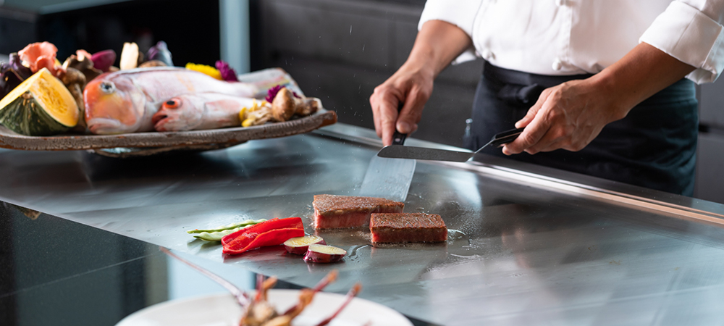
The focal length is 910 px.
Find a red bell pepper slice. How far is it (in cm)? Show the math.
Pixel: (262, 240)
Edges: (223, 251), (303, 230)
Apparent span = sqrt((303 - 223)^2 + (251 - 230)^2) = 83 px
True span ≈ 10.7 cm
Distance = focal length * true span / apparent span = 910 * 10.7 / 83 = 117.3 cm
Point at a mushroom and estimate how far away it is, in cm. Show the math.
Pixel: (292, 105)
Edges: (271, 106), (320, 105)
Apparent span = sqrt((320 - 271)^2 + (106 - 105)^2) = 49 px
True span ≈ 8.5 cm
Distance = focal length * true span / apparent span = 910 * 8.5 / 49 = 157.9 cm
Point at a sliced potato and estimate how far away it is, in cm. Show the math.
Pixel: (323, 253)
Edges: (304, 254), (346, 253)
Apparent span = sqrt((346 - 304)^2 + (254 - 253)^2) = 42 px
True span ≈ 5.3 cm
Distance = focal length * true span / apparent span = 910 * 5.3 / 42 = 114.8 cm
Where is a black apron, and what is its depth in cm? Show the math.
Pixel: (617, 145)
Edges: (473, 106), (695, 151)
Apparent span = sqrt((695 - 473)^2 + (151 - 106)^2) = 227 px
True span ≈ 39.8 cm
Distance = focal length * true span / apparent span = 910 * 39.8 / 227 = 159.6 cm
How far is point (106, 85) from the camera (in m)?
1.468
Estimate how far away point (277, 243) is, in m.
1.192
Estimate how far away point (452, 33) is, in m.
1.756
